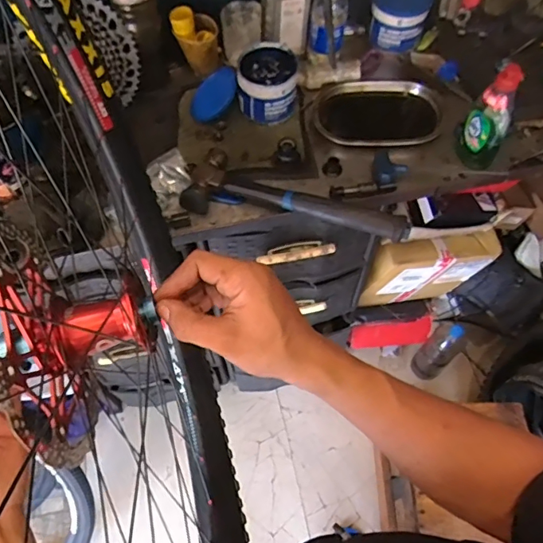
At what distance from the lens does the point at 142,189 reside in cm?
66.7

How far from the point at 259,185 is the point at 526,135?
45.6 cm

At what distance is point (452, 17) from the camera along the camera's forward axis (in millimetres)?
921

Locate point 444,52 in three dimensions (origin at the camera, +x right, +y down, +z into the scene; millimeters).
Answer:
(324, -411, 969)

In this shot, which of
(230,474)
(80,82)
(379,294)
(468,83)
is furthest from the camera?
(379,294)

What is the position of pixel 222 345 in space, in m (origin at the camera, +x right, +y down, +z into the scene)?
(-0.037, 0.056, 0.362)

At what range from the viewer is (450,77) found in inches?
36.93

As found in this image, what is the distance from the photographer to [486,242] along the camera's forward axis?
3.836 feet

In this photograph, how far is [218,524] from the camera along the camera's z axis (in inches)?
21.26

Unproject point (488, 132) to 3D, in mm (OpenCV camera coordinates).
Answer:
(325, -208, 773)

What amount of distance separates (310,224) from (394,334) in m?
0.728

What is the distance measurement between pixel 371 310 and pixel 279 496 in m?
0.593

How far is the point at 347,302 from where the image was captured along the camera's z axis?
3.821 feet

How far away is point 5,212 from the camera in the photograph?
0.737 meters

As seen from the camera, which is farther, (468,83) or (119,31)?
(468,83)

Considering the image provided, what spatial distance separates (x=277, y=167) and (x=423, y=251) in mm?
472

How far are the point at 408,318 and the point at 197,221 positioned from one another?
0.857 metres

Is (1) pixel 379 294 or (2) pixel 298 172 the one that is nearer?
(2) pixel 298 172

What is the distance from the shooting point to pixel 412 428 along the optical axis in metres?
0.386

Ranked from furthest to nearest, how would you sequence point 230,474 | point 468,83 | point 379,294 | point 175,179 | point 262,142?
point 379,294
point 468,83
point 262,142
point 175,179
point 230,474

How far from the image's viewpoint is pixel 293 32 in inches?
36.11

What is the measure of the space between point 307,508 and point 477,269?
78.6 cm
